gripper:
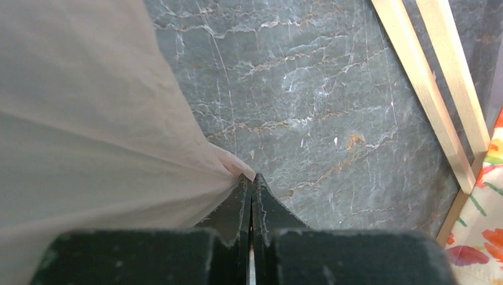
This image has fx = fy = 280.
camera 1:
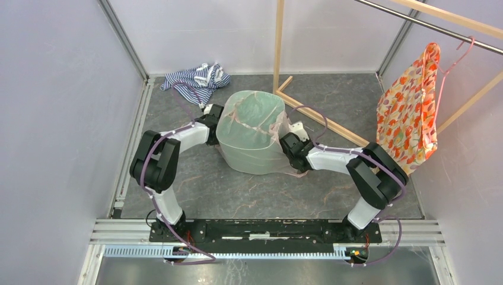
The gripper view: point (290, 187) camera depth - 0.190 metres
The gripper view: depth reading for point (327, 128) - 0.201 metres
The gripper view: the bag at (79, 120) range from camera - 0.121 metres
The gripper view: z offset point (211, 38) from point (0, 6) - 0.043 metres
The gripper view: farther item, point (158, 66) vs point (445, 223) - point (445, 223)
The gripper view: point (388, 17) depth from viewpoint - 0.201 metres
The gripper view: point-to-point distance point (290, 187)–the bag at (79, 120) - 0.128 metres
